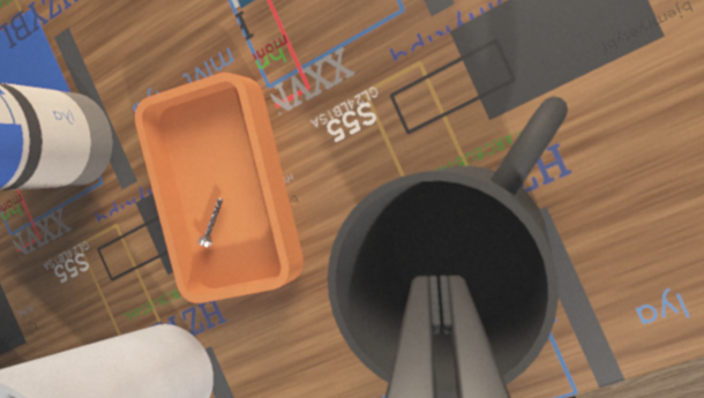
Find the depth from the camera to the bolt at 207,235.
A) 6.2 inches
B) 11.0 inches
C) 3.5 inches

B)

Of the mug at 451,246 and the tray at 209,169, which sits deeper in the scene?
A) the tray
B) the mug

A)

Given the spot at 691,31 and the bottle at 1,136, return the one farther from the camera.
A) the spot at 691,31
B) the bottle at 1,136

B)

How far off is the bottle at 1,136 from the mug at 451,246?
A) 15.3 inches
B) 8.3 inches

B)

